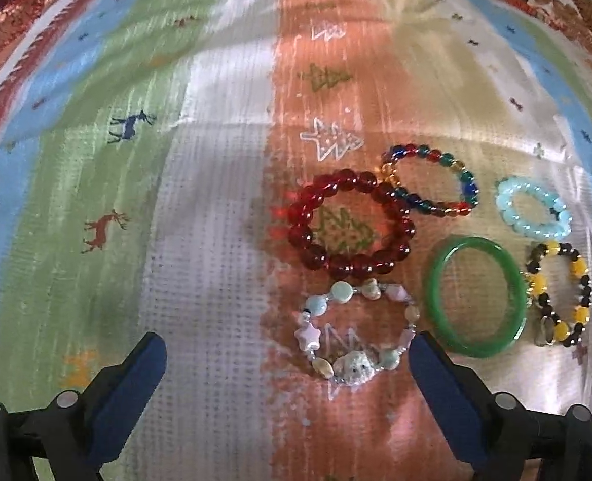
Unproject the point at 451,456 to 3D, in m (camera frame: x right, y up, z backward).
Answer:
(0.089, -0.120, -0.127)

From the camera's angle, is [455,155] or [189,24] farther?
[189,24]

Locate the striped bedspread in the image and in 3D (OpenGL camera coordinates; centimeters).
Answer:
(200,201), at (-5.4, 2.3, -17.3)

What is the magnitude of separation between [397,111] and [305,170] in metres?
0.093

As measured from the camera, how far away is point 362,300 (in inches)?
6.30

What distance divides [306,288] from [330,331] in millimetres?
25

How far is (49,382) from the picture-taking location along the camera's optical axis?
122 mm

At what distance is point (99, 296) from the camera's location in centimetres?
14.6

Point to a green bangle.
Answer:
(437, 318)

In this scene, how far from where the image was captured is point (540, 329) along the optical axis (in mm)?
157

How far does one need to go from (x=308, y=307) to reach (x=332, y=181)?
0.246 ft

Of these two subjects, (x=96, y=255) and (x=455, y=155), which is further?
(x=455, y=155)

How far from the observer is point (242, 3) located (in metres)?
0.268

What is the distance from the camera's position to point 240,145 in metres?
0.190

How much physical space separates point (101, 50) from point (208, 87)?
6.30 inches

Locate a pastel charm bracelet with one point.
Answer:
[315, 311]

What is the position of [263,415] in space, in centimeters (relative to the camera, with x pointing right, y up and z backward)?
(-1.5, -8.3, -13.1)

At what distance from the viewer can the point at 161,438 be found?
120mm

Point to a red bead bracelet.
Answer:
[306,231]

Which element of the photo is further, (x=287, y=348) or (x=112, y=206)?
(x=112, y=206)

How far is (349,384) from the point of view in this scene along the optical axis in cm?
14.2
